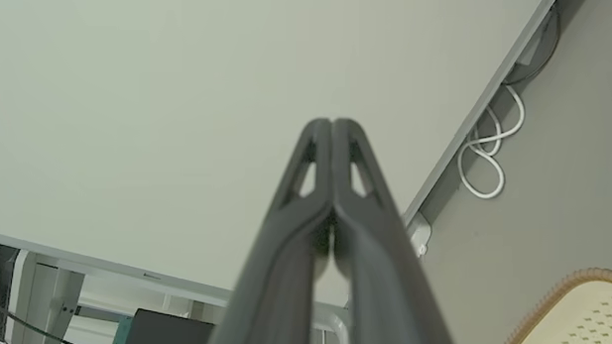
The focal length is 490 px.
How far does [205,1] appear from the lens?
26.98 inches

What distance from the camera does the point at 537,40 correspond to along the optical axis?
78.1 centimetres

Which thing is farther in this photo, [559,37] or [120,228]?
[120,228]

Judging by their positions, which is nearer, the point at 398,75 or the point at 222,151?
the point at 398,75

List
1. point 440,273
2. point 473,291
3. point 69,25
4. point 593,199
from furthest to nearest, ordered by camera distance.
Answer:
1. point 440,273
2. point 473,291
3. point 69,25
4. point 593,199

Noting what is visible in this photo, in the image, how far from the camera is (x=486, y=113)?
2.958 ft

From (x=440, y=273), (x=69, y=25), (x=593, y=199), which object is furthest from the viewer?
(x=440, y=273)

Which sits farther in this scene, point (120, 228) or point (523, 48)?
point (120, 228)

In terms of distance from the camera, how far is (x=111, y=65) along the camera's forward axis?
74.4 centimetres

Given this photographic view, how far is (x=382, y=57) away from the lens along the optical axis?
750 millimetres

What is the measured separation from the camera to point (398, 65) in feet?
2.49

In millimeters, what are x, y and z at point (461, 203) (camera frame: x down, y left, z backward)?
(59, -294, -917)

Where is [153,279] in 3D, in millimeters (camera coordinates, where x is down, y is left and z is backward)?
(211, 305, -1023)

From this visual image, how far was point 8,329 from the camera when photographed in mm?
1181

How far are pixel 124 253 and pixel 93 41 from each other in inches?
17.27

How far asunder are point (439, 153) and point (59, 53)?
644 millimetres

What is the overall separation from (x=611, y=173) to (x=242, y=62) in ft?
1.78

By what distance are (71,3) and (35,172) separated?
1.057ft

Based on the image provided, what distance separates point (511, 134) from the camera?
32.33 inches

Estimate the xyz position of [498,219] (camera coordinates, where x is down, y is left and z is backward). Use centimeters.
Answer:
(7.9, -32.0, -80.6)

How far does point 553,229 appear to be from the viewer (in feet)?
2.24

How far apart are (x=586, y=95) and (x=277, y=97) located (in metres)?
0.47

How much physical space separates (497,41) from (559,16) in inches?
5.28
